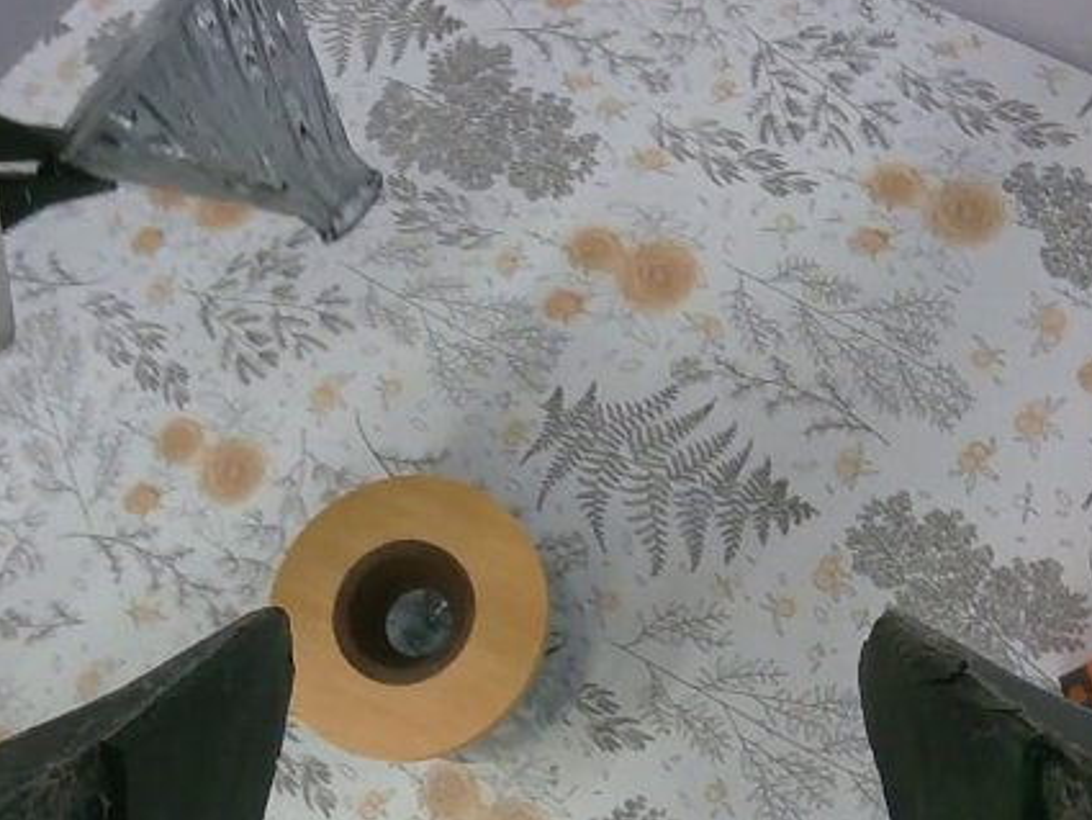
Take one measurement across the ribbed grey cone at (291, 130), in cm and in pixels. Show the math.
Actual size ≈ 9.4 cm
Endpoints: (148, 18), (377, 197)
Apparent size = √((377 − 148)² + (197 − 18)²) = 291 px
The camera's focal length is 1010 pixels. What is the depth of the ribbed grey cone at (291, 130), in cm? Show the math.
Distance = focal length × actual size ÷ apparent size = 1010 × 9.4 ÷ 291 = 32.6 cm
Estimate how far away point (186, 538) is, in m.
0.563
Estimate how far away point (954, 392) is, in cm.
52.2
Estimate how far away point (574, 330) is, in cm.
56.5
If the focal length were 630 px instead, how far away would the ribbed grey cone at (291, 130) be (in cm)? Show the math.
Distance = focal length × actual size ÷ apparent size = 630 × 9.4 ÷ 291 = 20.4 cm
